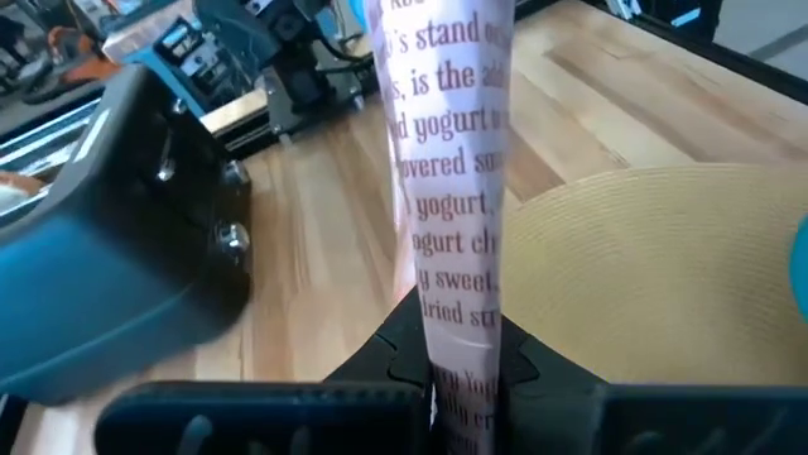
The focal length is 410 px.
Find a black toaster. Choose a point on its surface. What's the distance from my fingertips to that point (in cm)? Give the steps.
Where the fingertips would meet: pixel (444, 302), depth ≈ 11.0 cm
Black toaster: pixel (124, 244), depth ≈ 28.3 cm
Forward = object depth - fingertip depth = 28.3 - 11.0 = 17.3 cm
Right of the fingertips ≈ -20.7 cm
Down from the fingertips ≈ -0.9 cm
Straight-line distance = √(forward² + right² + down²) = √(17.3² + (-20.7)² + (-0.9)²) = 27.0 cm
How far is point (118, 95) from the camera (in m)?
0.359
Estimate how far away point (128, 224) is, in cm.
28.2
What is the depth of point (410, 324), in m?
0.079
